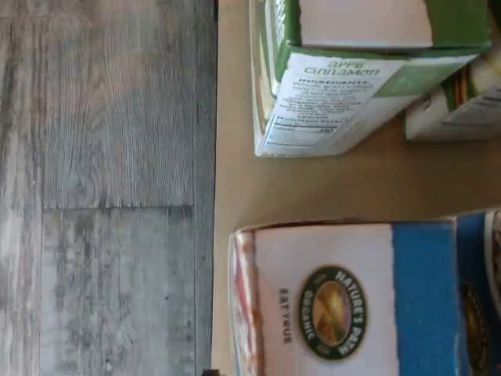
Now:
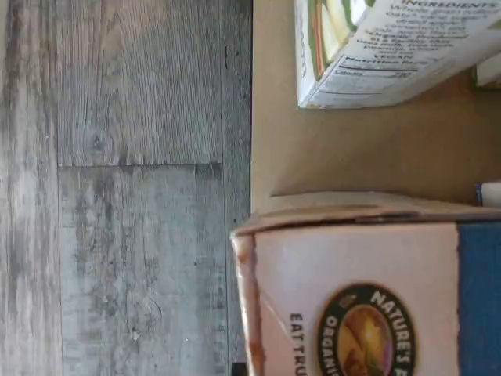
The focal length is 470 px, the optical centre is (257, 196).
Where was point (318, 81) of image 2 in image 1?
[263, 134]
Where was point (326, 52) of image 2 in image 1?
[264, 112]
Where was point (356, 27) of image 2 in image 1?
[276, 96]
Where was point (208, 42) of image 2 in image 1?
[182, 101]
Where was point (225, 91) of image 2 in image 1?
[196, 142]
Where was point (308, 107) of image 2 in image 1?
[263, 156]
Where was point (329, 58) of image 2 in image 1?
[266, 117]
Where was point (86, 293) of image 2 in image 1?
[64, 326]
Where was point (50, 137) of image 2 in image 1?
[37, 182]
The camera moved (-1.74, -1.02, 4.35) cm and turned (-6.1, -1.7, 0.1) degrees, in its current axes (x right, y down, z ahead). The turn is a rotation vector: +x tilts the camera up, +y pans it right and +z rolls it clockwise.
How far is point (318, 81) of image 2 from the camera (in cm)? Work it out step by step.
Same point in image 1: (263, 134)
Lens distortion: small
With the camera's turn undone = (263, 134) rotated by (6.1, 1.7, -0.1) degrees = (277, 82)
Disparity in x = 277 - 318 = -41 px
Pixels from centre = 277 - 257 = 20 px
Depth = (focal length * move right - pixels from centre * move ahead) / disparity = (470 * (-1.74) - 20 * 4.35) / (-41) = (-817.8 - 87) / (-41) = -904.8 / (-41) = 22.1 cm
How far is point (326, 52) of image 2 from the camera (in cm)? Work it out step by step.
Same point in image 1: (264, 112)
Lens distortion: small
With the camera's turn undone = (264, 112) rotated by (6.1, 1.7, -0.1) degrees = (278, 59)
Disparity in x = 278 - 326 = -48 px
Pixels from centre = 278 - 257 = 21 px
Depth = (focal length * move right - pixels from centre * move ahead) / disparity = (470 * (-1.74) - 21 * 4.35) / (-48) = (-817.8 - 91.35) / (-48) = -909.15 / (-48) = 18.9 cm
